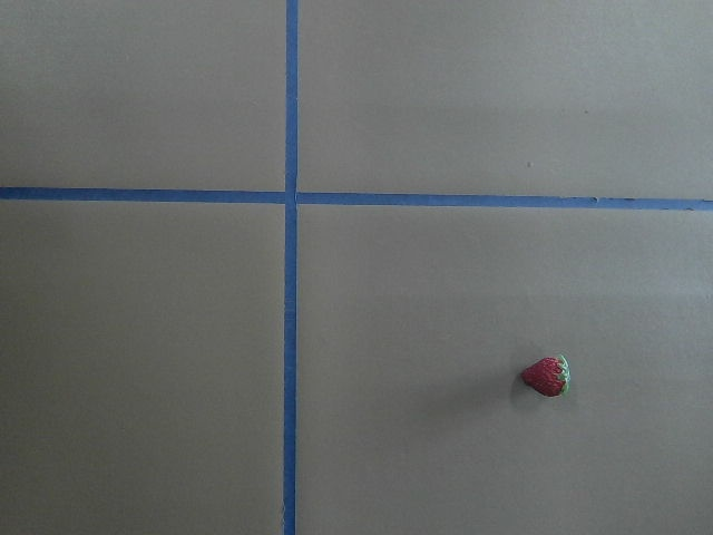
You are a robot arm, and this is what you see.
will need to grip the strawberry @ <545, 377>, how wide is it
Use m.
0.039 m
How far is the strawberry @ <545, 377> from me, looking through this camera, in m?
0.415 m
